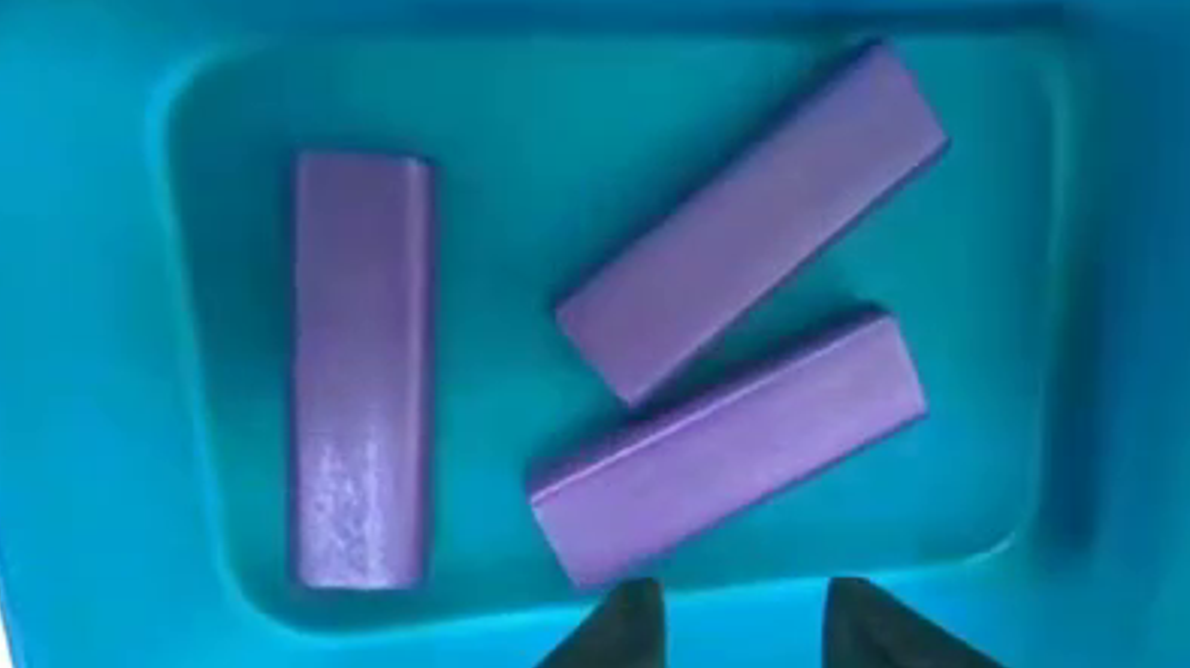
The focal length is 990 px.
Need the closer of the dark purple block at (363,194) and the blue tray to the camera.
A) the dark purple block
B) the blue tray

A

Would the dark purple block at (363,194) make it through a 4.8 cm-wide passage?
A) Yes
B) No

A

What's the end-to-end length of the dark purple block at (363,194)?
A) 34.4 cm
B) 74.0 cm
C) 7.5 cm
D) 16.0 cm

C

